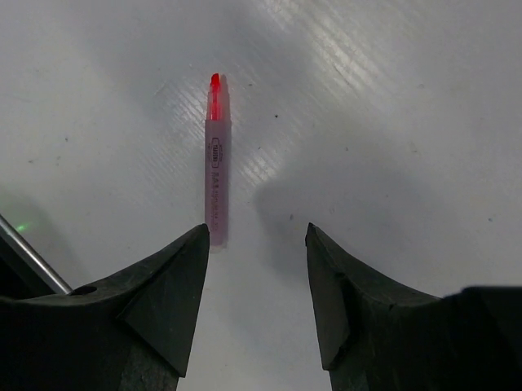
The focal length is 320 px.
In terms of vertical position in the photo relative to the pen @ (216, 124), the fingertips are further down.
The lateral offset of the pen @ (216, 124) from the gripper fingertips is 1.0 inches left.
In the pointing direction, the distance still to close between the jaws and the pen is 2.6 inches.
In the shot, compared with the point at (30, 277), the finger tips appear higher.
